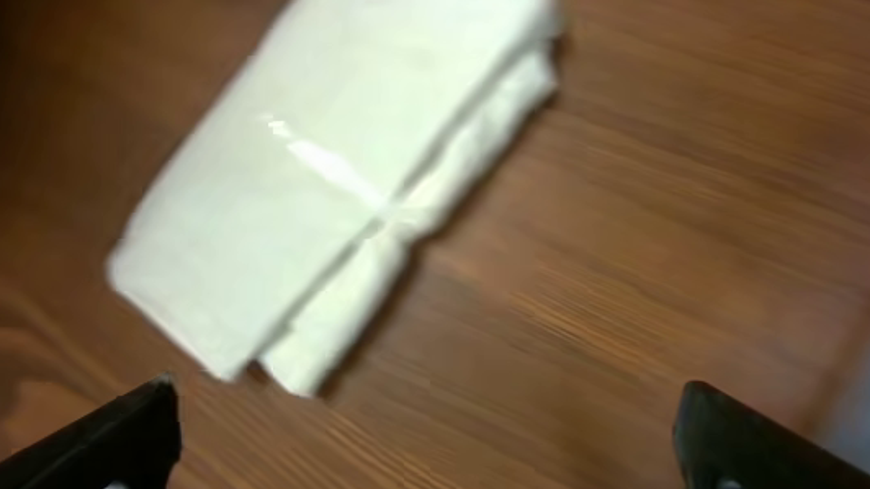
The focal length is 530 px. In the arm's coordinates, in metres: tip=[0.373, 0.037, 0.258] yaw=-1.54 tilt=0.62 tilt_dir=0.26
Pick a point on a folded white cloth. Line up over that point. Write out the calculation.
Folded white cloth: pixel (340, 156)
Spot straight below the gripper: (492, 329)
Error right in the picture ≈ -0.097 m
Error up in the picture ≈ 0.111 m
Picture right, in the arm's axes = (cos(yaw), sin(yaw)) = (cos(-1.54), sin(-1.54)) = (0.031, -1.000)
Picture up, in the arm's axes = (-sin(yaw), cos(yaw)) = (1.000, 0.031)
Move = error right * picture right + error up * picture up = -0.097 * (0.031, -1.000) + 0.111 * (1.000, 0.031) = (0.108, 0.100) m
New position = tip + move = (0.373, 0.037) + (0.108, 0.100) = (0.481, 0.137) m
Distance to move = sqrt(0.108^2 + 0.100^2) = 0.147 m
Lined up before moving (within 0.02 m)? 0.147 >= 0.02, so no
